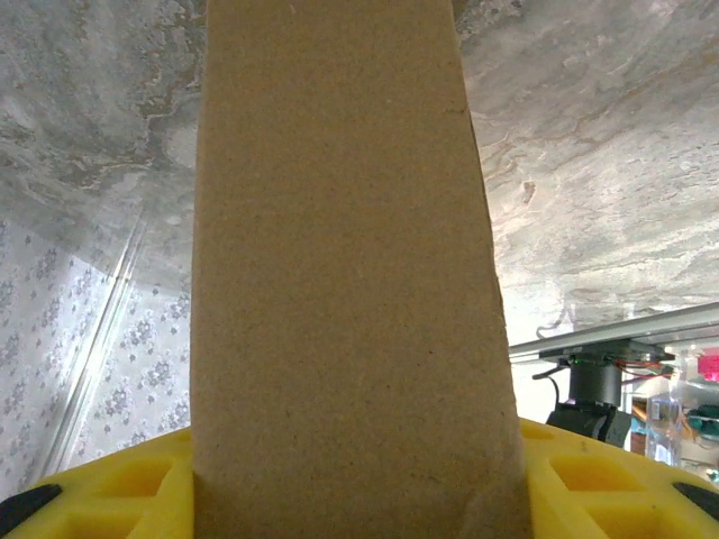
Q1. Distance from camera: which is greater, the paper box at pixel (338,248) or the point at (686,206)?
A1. the point at (686,206)

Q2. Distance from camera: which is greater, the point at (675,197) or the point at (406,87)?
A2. the point at (675,197)

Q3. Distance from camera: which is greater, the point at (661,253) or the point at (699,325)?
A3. the point at (699,325)

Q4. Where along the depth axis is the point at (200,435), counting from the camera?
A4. ~2.6in

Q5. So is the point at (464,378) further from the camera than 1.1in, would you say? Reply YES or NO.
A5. YES

